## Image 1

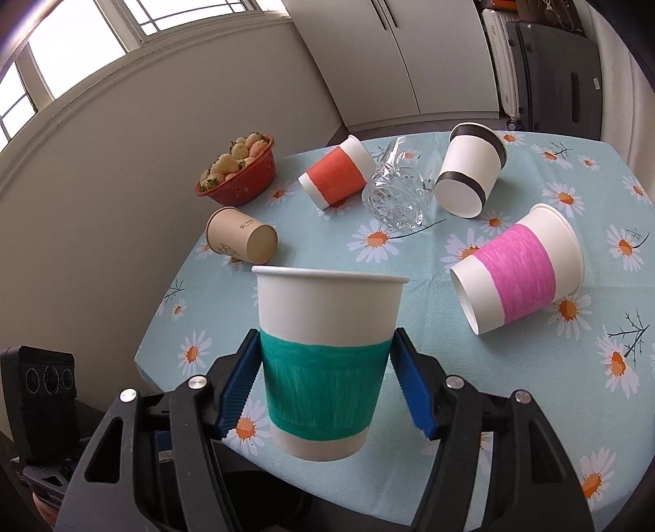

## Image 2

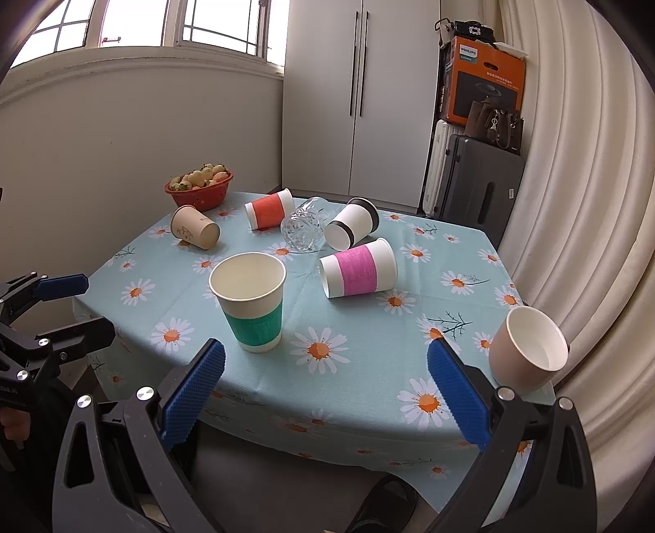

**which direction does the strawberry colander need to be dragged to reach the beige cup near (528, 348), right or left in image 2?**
right

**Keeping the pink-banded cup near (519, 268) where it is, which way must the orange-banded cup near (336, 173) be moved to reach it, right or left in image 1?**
right

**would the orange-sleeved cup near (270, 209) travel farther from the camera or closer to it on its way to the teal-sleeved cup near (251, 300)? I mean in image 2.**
closer

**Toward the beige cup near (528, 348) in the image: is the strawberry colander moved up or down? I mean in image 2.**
down

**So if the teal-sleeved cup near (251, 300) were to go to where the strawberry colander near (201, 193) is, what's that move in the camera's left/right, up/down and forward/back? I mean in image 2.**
left by 22.4 cm, up by 20.8 cm and forward by 30.6 cm

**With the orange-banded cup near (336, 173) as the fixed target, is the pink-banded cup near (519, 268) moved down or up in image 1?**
up

